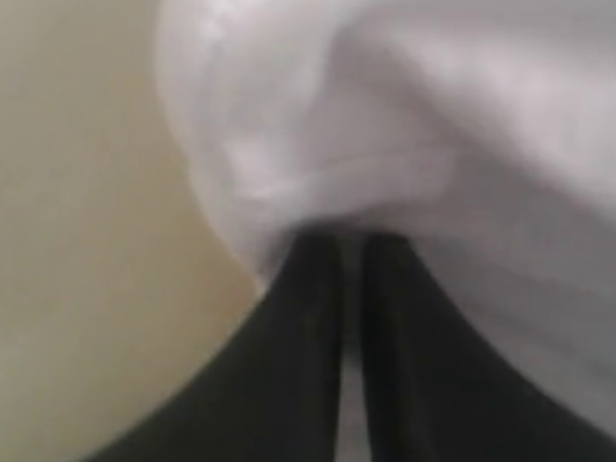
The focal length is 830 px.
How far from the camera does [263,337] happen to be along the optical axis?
0.309 ft

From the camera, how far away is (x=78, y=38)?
12.8cm

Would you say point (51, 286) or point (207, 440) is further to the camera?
point (51, 286)

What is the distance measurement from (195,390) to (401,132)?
0.059 m

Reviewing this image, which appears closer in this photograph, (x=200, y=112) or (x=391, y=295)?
(x=391, y=295)

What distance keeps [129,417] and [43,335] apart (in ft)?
0.063

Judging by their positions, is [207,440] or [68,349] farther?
[68,349]

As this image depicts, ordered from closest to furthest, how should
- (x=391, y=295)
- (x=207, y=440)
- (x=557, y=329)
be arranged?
(x=207, y=440) → (x=391, y=295) → (x=557, y=329)

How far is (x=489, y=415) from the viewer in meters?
0.076

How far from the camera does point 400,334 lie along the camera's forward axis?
9.3cm

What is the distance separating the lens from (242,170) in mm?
130

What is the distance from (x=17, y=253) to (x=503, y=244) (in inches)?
3.03

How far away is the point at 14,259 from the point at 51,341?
14 millimetres

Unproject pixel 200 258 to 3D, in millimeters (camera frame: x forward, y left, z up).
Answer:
(135, 17, -4)

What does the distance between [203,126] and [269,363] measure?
0.170 feet

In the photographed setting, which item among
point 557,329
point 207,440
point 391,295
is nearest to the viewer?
point 207,440

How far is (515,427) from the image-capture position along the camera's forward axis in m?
0.074

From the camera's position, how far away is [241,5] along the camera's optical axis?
126 millimetres

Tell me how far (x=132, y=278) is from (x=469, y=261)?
0.175 feet

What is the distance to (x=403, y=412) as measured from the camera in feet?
0.263

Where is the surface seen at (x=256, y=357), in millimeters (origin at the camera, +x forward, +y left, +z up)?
(89, 5, -13)

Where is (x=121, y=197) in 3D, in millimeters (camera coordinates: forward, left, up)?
(134, 30, 6)

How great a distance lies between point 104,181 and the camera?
134mm
